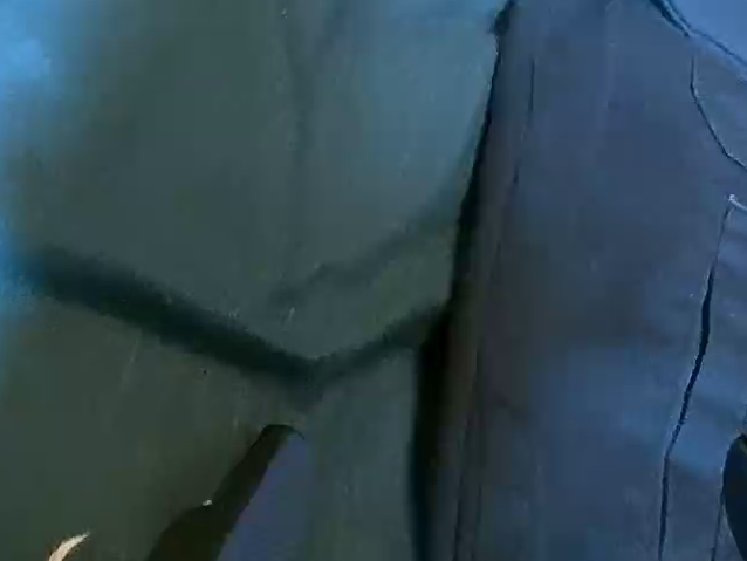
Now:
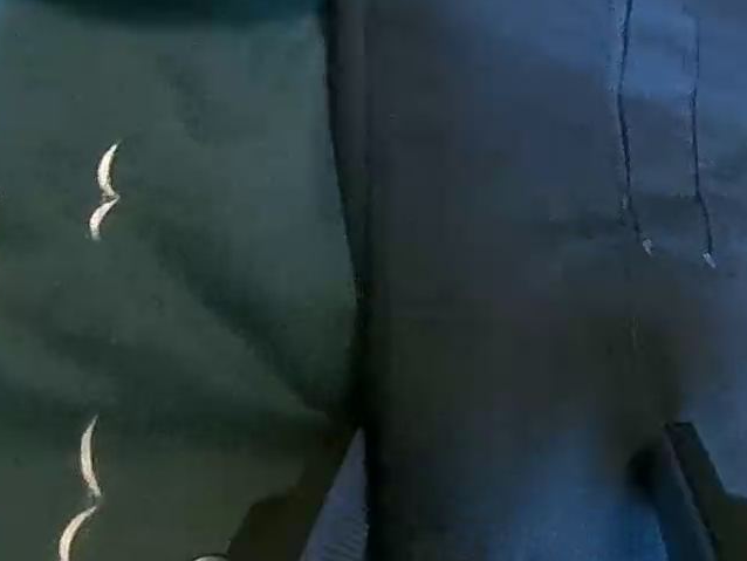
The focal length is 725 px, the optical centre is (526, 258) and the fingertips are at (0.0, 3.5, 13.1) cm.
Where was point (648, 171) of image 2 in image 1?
[677, 550]
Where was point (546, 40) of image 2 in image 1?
[623, 413]
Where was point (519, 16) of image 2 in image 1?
[604, 388]
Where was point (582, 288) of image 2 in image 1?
out of view
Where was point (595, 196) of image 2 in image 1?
out of view
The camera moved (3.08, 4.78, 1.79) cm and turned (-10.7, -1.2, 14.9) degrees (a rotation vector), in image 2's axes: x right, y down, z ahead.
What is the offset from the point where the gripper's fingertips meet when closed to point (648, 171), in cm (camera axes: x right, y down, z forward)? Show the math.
In image 1: (677, 550)
Lens distortion: too large to triangulate
Depth by eye ~ 16.4 cm
Right of the camera = (x - centre x) * depth / focal length = (648 - 526) * 16.4 / 725 = 2.8 cm
Down from the camera = (y - centre y) * depth / focal length = (171 - 258) * 16.4 / 725 = -2.0 cm
Offset = (right, down, depth) - fingertips = (2.8, -2.0, 16.4) - (0.0, 3.5, 13.1) = (2.8, -5.5, 3.3) cm
Would closing now pinch that exact spot? no
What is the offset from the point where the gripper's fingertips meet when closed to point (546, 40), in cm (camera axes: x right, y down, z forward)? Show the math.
In image 1: (623, 413)
Lens distortion: small
Without the rotation = (623, 413) rotated by (10.7, 1.2, -14.9) degrees = (655, 246)
Disparity in y = 246 - 40 = 206 px
Pixels from centre = 246 - 258 = -12 px
Depth = (focal length * move down - pixels from centre * move ahead) / disparity = (725 * 4.78 - (-12) * 1.79) / 206 = (3465.5 - (-21.48)) / 206 = 3486.98 / 206 = 16.9 cm
Right of the camera ~ 0.5 cm
Down from the camera ~ -5.3 cm
Offset = (right, down, depth) - fingertips = (0.5, -5.3, 16.9) - (0.0, 3.5, 13.1) = (0.5, -8.8, 3.8) cm
Would closing now pinch that exact spot? no
